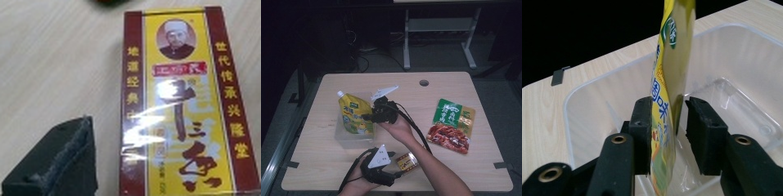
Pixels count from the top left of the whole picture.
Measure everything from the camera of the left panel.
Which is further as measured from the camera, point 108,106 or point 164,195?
point 108,106

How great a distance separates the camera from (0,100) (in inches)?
8.43

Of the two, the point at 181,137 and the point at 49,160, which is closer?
the point at 49,160

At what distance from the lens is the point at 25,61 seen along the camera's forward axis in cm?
23.3

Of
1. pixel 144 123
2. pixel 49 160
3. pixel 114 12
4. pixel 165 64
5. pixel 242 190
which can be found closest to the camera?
pixel 49 160

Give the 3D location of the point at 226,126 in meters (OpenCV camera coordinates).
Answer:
(0.044, 0.013, 0.158)

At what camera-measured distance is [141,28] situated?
205mm

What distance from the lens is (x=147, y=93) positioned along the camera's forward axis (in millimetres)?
175

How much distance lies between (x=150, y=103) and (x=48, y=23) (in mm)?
118

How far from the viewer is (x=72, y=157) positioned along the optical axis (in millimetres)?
84

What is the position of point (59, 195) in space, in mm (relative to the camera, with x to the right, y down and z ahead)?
(-15, 20, 75)

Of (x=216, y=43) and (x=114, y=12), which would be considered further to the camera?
(x=114, y=12)

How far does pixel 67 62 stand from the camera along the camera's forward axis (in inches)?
8.95

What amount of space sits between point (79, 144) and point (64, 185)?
0.045 ft

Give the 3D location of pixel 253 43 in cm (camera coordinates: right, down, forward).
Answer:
(7.9, -3.5, 22.1)

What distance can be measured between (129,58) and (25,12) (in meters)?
0.109

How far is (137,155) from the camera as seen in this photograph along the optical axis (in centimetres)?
15.4

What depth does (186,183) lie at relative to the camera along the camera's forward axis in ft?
0.469

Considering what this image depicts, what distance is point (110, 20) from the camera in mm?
249

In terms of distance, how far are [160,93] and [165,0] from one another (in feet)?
0.351

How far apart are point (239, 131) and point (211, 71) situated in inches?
1.52

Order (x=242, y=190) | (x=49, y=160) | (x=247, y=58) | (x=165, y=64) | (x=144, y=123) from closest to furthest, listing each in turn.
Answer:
(x=49, y=160) → (x=242, y=190) → (x=144, y=123) → (x=165, y=64) → (x=247, y=58)
